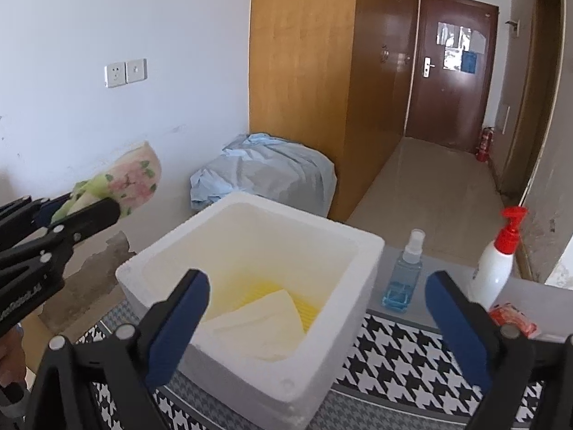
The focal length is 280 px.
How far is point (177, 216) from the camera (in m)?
1.225
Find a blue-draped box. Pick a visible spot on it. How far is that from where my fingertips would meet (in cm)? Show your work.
Where the fingertips would meet: at (318, 271), depth ≈ 12.9 cm
Blue-draped box: at (266, 167), depth ≈ 127.0 cm
Ahead = object depth - fingertip depth = 127.0 - 12.9 = 114.1 cm
Right of the fingertips ≈ -22.9 cm
Down from the fingertips ≈ -16.0 cm
Distance = √(ahead² + right² + down²) = √(114.1² + (-22.9)² + (-16.0)²) = 117.5 cm
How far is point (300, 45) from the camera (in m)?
1.224
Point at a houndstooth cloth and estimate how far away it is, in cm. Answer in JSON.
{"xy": [389, 345], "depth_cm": 30.8}
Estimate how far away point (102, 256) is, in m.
0.858
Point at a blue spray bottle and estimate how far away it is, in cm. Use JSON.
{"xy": [402, 275], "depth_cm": 33.0}
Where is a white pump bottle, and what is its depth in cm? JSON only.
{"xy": [496, 262], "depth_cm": 25.1}
